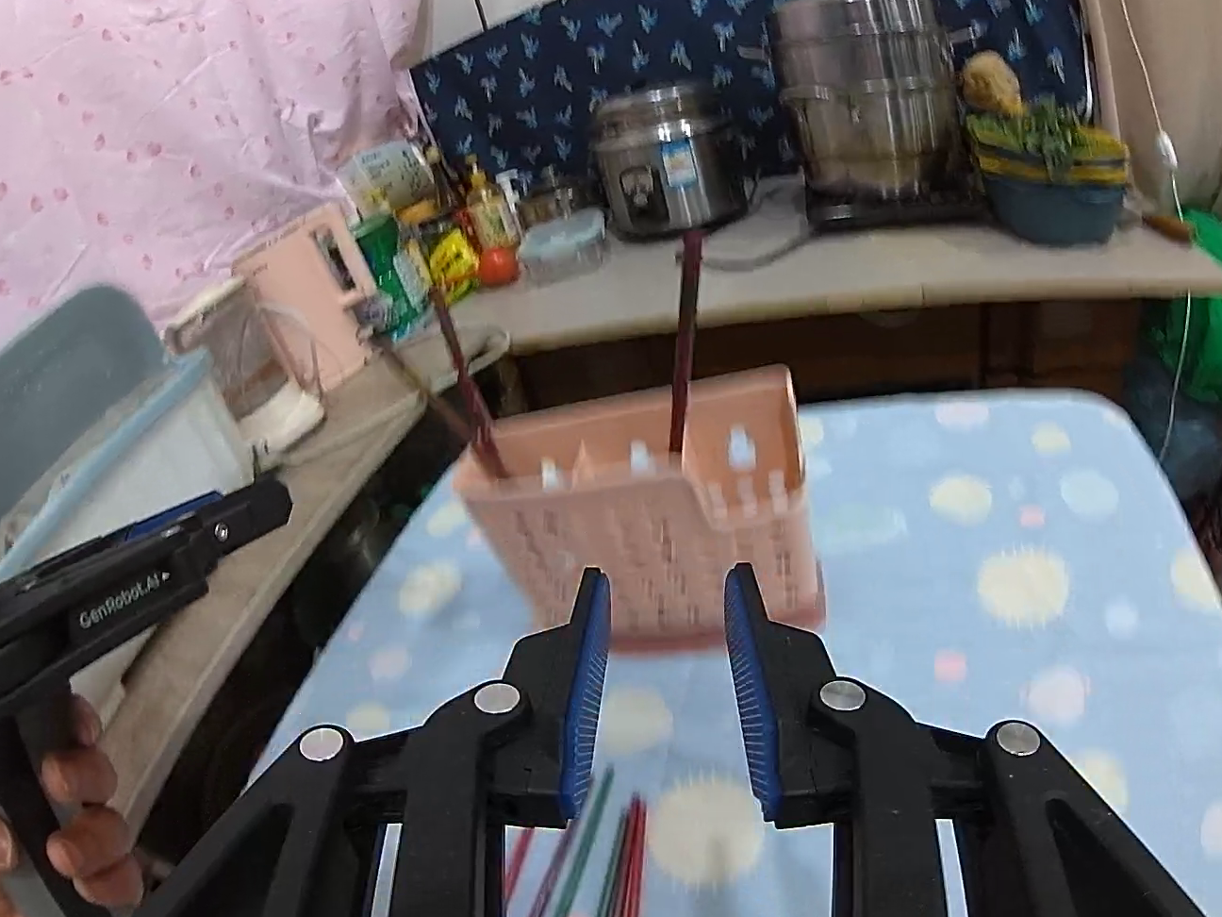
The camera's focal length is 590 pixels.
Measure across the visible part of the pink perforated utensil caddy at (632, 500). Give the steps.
True size ~ 15.6 cm
Endpoints: (616, 397), (656, 648)
Apparent size = sqrt((656 - 616)**2 + (648 - 397)**2) = 254 px
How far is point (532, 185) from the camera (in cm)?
125.8
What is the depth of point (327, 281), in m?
0.717
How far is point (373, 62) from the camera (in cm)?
93.1
